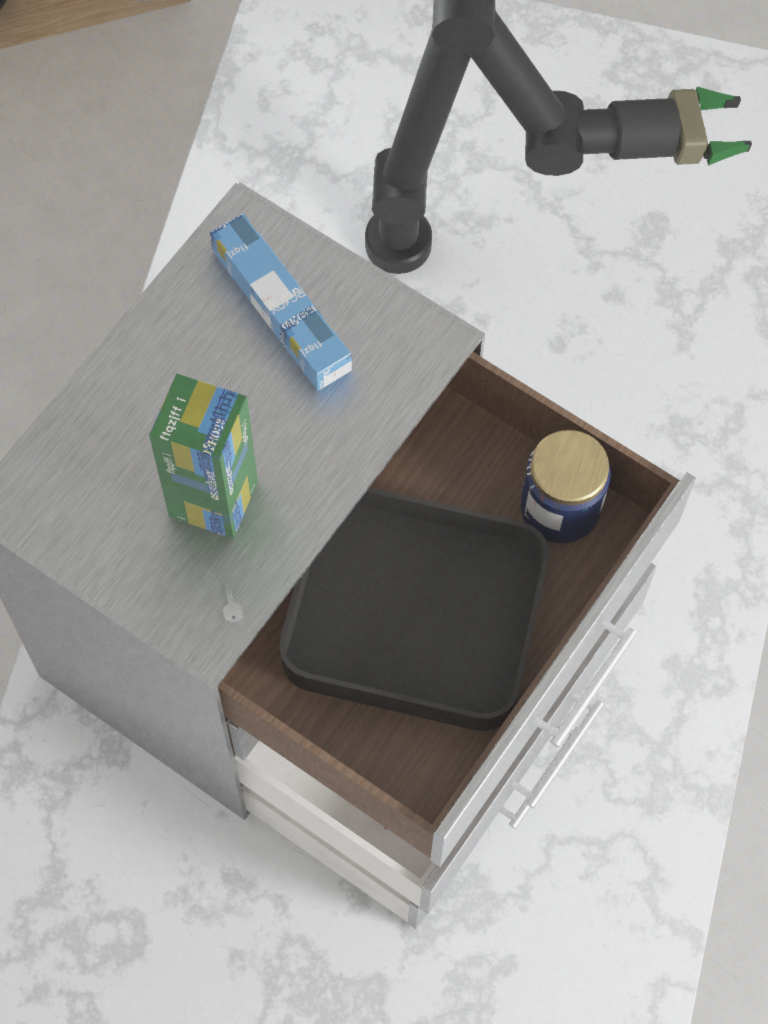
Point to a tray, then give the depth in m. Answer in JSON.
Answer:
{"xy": [418, 611], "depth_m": 2.121}

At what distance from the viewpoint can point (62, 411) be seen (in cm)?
206.7

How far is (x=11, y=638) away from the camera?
11.208 ft

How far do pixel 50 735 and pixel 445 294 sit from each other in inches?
31.26

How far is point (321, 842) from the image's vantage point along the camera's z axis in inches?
91.82

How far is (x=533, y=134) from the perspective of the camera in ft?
7.79

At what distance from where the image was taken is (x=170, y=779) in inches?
97.20

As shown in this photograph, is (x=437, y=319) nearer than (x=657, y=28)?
Yes

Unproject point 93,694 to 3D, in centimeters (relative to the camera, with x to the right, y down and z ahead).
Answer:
(-34.5, 21.7, 238.4)

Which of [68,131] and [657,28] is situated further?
[68,131]

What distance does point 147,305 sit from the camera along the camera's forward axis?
83.26 inches

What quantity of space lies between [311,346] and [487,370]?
7.83 inches

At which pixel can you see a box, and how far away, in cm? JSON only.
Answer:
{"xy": [205, 455], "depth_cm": 183.6}

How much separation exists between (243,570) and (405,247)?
83.7 cm

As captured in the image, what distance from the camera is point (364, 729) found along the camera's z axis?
2075 millimetres

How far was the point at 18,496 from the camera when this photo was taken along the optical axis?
203.1 cm

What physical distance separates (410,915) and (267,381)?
674 mm

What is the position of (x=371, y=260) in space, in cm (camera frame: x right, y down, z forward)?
(-1.7, -34.3, 273.8)

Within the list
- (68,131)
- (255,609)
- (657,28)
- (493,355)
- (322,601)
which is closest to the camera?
(255,609)
